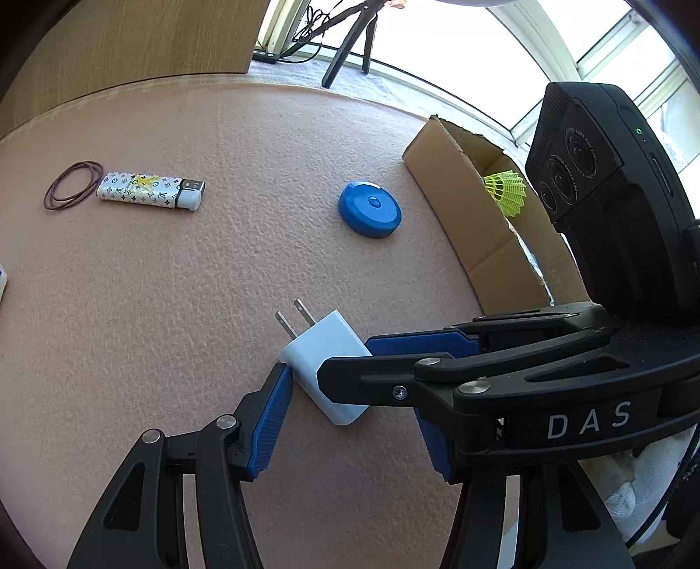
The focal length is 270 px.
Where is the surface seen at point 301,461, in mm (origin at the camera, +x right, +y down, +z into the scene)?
(-25, 81, 115)

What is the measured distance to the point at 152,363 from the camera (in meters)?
0.102

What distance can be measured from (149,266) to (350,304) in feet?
0.402

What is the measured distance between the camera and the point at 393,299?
0.591 ft

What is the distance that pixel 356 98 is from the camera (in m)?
0.304

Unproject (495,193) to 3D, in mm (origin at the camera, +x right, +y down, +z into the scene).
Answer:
(175, -129, 276)

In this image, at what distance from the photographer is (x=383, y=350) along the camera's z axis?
138mm

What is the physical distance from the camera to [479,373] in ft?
0.199

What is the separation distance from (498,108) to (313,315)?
0.954 metres

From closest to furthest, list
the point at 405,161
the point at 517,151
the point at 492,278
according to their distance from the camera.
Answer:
the point at 492,278
the point at 405,161
the point at 517,151

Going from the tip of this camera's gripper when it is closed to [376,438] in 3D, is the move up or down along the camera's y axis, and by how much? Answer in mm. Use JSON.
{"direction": "down", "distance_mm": 43}

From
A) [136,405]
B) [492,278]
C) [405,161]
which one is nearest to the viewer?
[136,405]

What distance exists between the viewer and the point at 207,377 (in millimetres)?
113

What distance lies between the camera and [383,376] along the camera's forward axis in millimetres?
89

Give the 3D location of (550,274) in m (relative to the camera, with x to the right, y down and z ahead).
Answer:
(0.260, -0.032, 0.282)

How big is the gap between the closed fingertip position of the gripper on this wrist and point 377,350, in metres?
0.018

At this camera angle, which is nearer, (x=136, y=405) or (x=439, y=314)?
(x=136, y=405)

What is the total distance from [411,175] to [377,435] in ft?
0.815

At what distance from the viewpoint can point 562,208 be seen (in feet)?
0.294

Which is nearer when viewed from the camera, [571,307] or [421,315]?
[571,307]

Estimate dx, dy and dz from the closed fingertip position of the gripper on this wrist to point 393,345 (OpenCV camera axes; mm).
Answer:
(21, -11, 5)

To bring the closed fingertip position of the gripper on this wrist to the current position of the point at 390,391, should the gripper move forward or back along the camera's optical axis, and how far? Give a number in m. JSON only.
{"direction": "back", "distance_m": 0.047}

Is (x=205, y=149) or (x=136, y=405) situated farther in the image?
(x=205, y=149)

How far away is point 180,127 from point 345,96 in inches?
8.98

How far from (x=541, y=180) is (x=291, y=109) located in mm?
253

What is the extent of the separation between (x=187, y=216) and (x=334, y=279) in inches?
4.05

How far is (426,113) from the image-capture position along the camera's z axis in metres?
0.415
